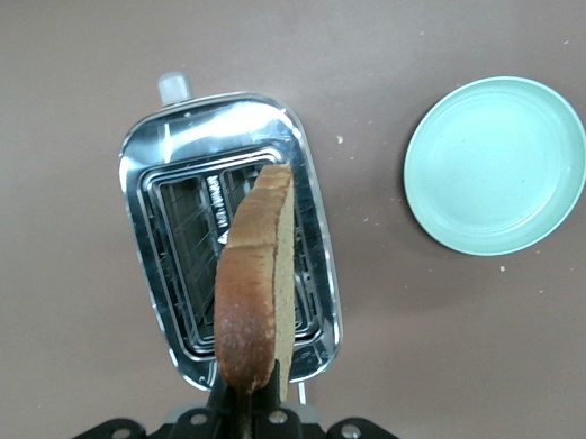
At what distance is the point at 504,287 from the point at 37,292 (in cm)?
59.2

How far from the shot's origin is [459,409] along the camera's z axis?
0.579 m

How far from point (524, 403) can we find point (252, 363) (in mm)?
581

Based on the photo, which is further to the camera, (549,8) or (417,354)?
(417,354)

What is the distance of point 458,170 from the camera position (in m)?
0.506

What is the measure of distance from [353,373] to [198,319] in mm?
290

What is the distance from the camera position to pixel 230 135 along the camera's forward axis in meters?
0.325

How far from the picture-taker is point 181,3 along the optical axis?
476 mm

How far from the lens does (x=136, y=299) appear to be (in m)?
0.550

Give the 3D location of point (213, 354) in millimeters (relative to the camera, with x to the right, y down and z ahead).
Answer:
(-67, 113, 361)

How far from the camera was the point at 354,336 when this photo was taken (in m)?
0.559

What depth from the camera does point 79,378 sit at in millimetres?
577

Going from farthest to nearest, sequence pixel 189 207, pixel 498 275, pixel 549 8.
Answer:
1. pixel 498 275
2. pixel 549 8
3. pixel 189 207

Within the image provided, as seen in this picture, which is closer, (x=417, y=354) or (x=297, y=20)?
(x=297, y=20)

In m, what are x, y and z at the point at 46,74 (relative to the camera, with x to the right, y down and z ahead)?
(-0.287, -0.169, 0.493)

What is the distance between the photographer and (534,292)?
54.4cm

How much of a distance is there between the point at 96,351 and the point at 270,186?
489 millimetres

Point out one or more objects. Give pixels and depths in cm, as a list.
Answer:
- bread slice [250, 282]: 13.4 cm
